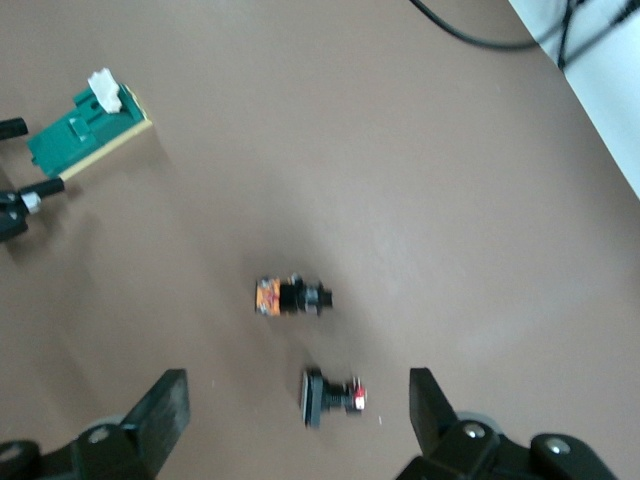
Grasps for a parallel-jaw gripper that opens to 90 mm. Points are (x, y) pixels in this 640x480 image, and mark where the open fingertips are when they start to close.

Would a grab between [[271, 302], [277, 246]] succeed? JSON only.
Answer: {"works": false, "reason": "finger_hits_object"}

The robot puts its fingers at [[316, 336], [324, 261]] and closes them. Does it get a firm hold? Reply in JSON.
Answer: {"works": true}

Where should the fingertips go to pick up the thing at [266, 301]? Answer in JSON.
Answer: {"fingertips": [[293, 321], [296, 265]]}

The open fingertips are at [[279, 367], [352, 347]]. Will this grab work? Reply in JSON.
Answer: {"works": false, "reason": "slips"}

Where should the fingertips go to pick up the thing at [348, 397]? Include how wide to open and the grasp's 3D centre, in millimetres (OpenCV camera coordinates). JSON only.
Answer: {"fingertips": [[334, 367], [335, 415]], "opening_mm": 50, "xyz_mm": [13, 157, 404]}

